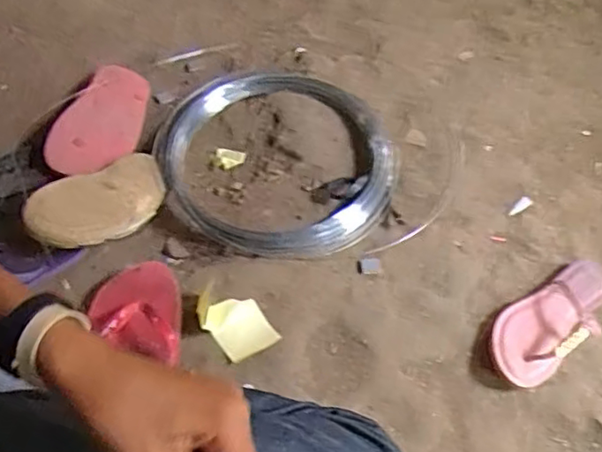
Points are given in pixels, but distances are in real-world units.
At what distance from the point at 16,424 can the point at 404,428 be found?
1.412 ft

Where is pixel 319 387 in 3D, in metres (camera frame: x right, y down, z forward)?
(0.023, 0.192, 0.734)

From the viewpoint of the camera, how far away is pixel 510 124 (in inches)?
39.19

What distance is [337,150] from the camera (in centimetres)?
93.9

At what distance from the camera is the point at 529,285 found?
2.700ft

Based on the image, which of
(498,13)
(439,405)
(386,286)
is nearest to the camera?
(439,405)

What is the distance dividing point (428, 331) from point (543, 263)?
20.4 centimetres

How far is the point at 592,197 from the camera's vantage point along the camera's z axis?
3.063 feet

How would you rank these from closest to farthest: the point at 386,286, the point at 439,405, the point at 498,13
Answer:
the point at 439,405 < the point at 386,286 < the point at 498,13

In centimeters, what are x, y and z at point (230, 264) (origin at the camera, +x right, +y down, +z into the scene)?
(-9.4, 5.2, 82.7)

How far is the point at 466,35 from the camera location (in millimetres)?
1084

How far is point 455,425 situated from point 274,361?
0.223 metres

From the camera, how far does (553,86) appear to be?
1.052 meters

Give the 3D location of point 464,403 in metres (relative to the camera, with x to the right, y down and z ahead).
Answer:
(0.195, 0.211, 0.733)

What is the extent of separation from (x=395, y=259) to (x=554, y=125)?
39.0 cm

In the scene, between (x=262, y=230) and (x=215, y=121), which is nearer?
(x=262, y=230)

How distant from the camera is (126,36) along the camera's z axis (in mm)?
1112

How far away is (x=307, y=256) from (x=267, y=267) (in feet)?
0.188

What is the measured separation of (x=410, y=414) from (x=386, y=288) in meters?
0.166

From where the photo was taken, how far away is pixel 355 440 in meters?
0.543

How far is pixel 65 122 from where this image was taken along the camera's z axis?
880mm

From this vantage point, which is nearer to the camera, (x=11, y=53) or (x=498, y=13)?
(x=11, y=53)
